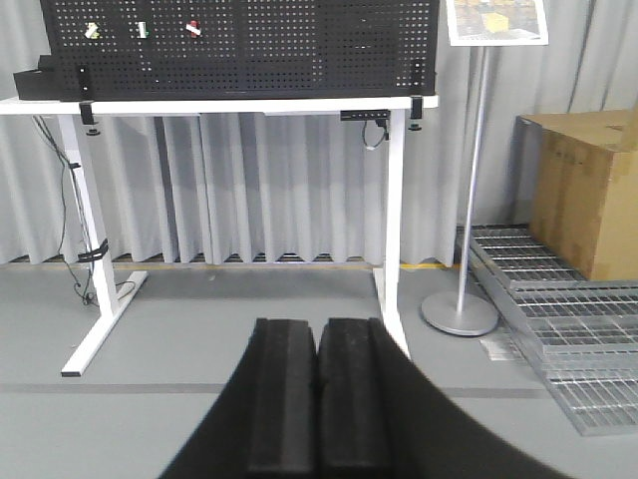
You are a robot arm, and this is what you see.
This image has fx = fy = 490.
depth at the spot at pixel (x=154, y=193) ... 218.3 centimetres.
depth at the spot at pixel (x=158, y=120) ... 201.9 centimetres.
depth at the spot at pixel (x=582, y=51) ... 205.7 centimetres.
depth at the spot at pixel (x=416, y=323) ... 183.4 centimetres.
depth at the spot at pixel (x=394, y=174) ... 162.1 centimetres.
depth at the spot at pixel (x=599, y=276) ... 165.8 centimetres.
